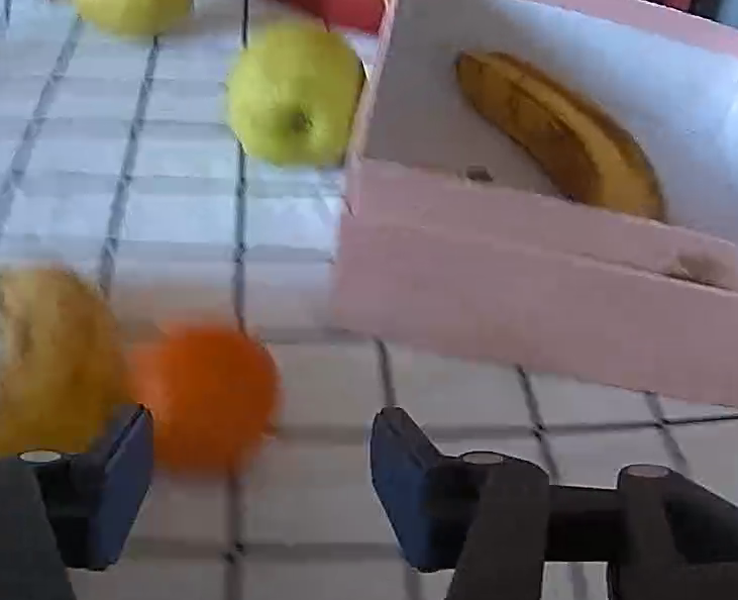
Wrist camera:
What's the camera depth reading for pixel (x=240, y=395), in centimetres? From where the picture was taken, pixel (x=240, y=395) is about 19.0 centimeters away.
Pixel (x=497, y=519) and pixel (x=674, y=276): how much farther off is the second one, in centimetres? Taking pixel (x=497, y=519) as the reference, pixel (x=674, y=276) is farther away by 13.5 centimeters.
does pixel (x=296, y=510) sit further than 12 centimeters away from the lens yes
